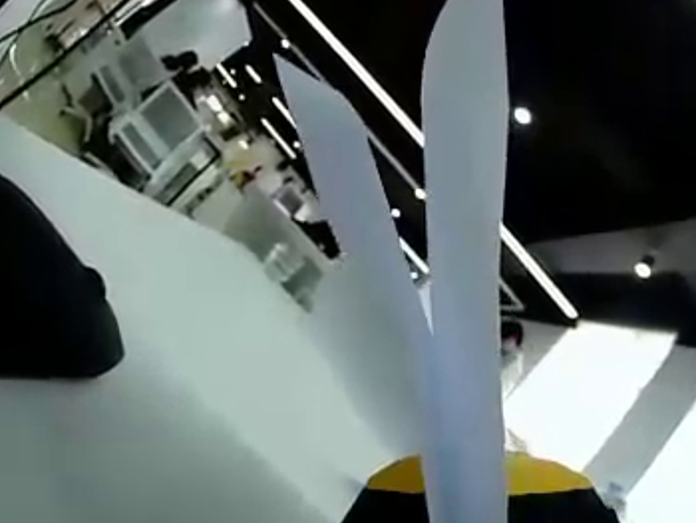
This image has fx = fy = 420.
closer to camera (pixel (587, 384) vs pixel (621, 404)) = pixel (621, 404)
distance from pixel (621, 404) to pixel (185, 327) (metres) = 3.7
camera-to-pixel (185, 327) distance (metres) = 0.3
more distant of pixel (627, 329) / pixel (177, 124) = pixel (627, 329)
